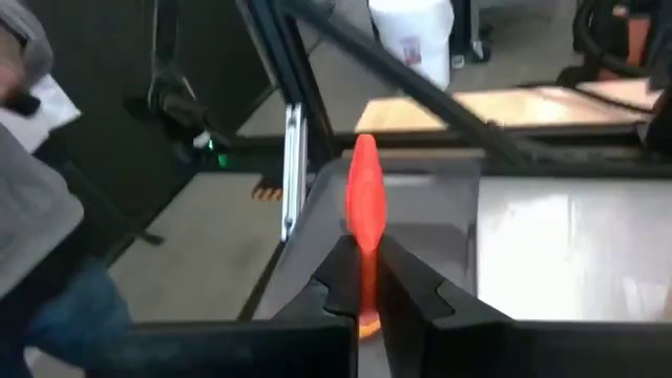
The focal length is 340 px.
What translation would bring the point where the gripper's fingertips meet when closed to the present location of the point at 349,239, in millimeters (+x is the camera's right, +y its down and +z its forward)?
(-7, -4, -8)

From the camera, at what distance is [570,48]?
2.054 m

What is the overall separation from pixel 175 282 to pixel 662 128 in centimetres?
164.4

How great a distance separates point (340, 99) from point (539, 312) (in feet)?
7.495

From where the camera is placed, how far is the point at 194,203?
1.940 meters

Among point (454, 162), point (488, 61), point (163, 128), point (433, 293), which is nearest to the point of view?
point (433, 293)

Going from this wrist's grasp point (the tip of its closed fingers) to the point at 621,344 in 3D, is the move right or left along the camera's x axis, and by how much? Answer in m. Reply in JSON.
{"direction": "right", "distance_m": 0.019}

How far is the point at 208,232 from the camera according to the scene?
1.712 m

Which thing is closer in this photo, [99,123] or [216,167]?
[216,167]

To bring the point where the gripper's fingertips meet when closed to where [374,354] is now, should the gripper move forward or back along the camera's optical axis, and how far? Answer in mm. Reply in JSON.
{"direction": "forward", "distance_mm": 150}

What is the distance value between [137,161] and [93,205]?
0.303 m

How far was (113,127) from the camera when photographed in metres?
1.683

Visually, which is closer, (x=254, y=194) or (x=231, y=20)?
(x=254, y=194)

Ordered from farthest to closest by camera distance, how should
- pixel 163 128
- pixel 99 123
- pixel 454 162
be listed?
pixel 99 123
pixel 163 128
pixel 454 162

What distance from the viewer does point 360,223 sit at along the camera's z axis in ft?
0.317

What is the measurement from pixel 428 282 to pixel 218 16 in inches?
104.34

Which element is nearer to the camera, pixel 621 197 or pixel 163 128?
pixel 621 197

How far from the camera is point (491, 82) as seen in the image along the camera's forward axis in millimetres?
2032

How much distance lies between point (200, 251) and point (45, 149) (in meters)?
0.788

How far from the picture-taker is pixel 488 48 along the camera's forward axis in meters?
2.272

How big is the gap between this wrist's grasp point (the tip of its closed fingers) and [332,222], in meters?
0.253

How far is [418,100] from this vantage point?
0.324 metres

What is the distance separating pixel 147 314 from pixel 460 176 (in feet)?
5.072

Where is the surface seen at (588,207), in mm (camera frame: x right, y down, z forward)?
(230, 15, 306)

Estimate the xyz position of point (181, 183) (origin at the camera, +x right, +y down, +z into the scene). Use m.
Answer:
(-0.940, -0.045, 2.052)

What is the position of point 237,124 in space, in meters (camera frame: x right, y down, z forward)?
(-0.731, -0.493, 2.521)

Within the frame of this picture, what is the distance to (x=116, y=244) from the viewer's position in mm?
1768
